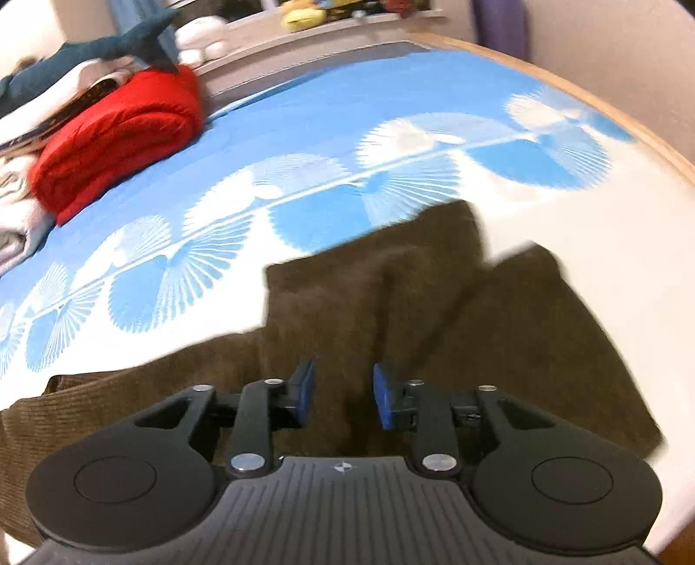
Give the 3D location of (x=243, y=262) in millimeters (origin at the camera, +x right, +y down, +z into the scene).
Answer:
(-127, -36, 391)

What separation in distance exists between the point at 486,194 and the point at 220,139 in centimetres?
63.1

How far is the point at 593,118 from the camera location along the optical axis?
0.43m

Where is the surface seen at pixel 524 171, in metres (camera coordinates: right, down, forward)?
(0.255, -0.170, 0.387)

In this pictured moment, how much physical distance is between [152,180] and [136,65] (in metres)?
0.46

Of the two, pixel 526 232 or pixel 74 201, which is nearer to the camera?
pixel 526 232

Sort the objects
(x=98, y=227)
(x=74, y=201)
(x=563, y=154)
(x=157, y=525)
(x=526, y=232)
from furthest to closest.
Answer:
(x=74, y=201)
(x=98, y=227)
(x=563, y=154)
(x=526, y=232)
(x=157, y=525)

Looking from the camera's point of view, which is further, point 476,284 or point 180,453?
point 476,284

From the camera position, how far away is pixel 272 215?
0.44 m

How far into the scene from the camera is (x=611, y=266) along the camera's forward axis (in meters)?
0.27

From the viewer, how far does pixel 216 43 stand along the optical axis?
938mm

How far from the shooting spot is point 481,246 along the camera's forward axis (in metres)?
0.31

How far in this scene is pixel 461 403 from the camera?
0.08m

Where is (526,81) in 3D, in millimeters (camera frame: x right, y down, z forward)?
(434, -501, 562)

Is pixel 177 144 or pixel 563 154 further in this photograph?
pixel 177 144

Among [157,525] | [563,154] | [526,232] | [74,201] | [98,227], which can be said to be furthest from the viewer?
[74,201]

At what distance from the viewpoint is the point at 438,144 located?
0.46 m

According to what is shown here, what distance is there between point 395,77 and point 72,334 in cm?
92.2

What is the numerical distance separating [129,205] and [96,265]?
192 millimetres

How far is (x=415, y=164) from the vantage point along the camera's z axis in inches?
17.34

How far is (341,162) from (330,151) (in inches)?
1.98

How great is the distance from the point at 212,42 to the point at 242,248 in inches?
45.37

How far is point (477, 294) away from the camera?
277 millimetres
